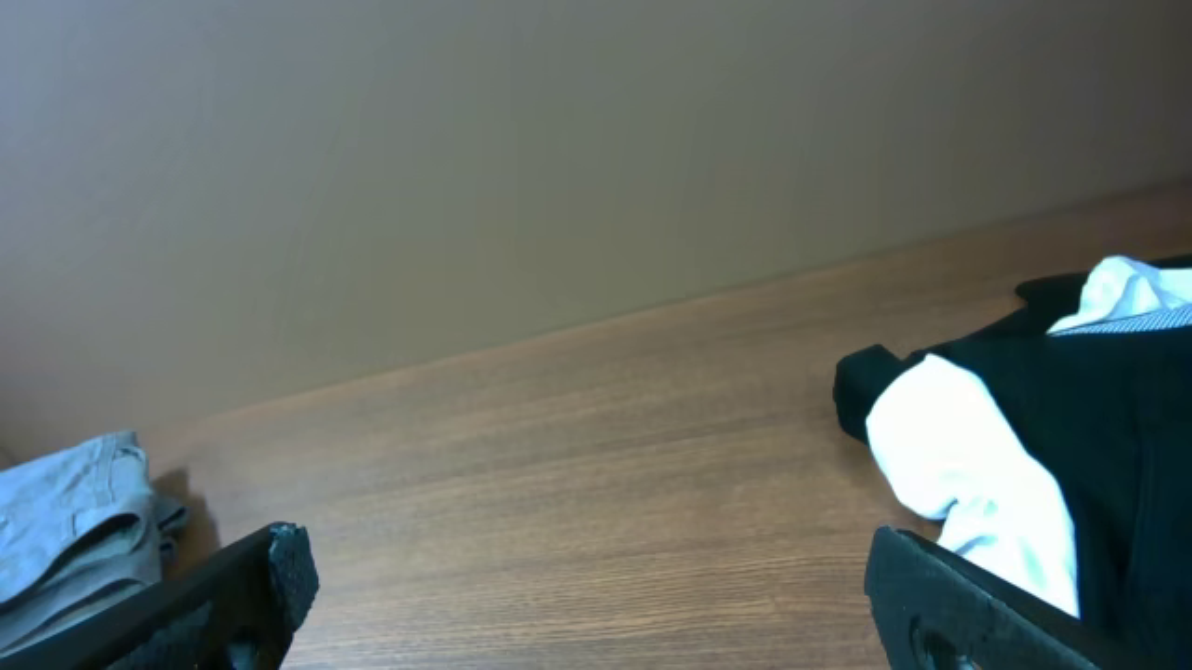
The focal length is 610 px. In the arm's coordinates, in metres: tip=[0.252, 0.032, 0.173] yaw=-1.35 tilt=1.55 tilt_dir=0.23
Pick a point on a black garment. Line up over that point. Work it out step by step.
Black garment: pixel (1090, 391)
Spot straight below the gripper: below the picture
Gap right in the picture ≈ 0.224 m
Gap up in the picture ≈ 0.208 m
Picture right, in the arm's axes = (cos(yaw), sin(yaw)) = (cos(-1.35), sin(-1.35)) = (0.219, -0.976)
Picture up, in the arm's axes = (-sin(yaw), cos(yaw)) = (0.976, 0.219)
Move = gap right × picture right + gap up × picture up = 0.224 × (0.219, -0.976) + 0.208 × (0.976, 0.219) = (0.252, -0.173) m
Target = tip + move = (0.252, 0.032) + (0.252, -0.173) = (0.504, -0.141) m
Distance to move = √(0.252² + (-0.173)²) = 0.306 m
Lined up to begin with (within 0.02 m)? 0.306 ≥ 0.02, so no
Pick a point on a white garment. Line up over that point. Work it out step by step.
White garment: pixel (961, 471)
Spot straight below the gripper: below the picture
Gap right in the picture ≈ 0.133 m
Gap up in the picture ≈ 0.161 m
Picture right, in the arm's axes = (cos(yaw), sin(yaw)) = (cos(-1.35), sin(-1.35)) = (0.219, -0.976)
Picture up, in the arm's axes = (-sin(yaw), cos(yaw)) = (0.976, 0.219)
Move = gap right × picture right + gap up × picture up = 0.133 × (0.219, -0.976) + 0.161 × (0.976, 0.219) = (0.186, -0.095) m
Target = tip + move = (0.252, 0.032) + (0.186, -0.095) = (0.438, -0.063) m
Distance to move = √(0.186² + (-0.095)²) = 0.209 m
Lined up to begin with (within 0.02 m)? 0.209 ≥ 0.02, so no
